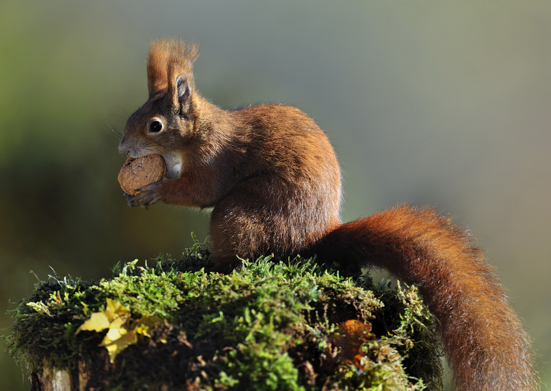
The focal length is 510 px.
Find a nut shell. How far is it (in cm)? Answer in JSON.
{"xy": [141, 172], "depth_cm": 41.4}
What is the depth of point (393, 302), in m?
0.33
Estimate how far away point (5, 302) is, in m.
0.55
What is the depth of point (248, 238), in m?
0.37
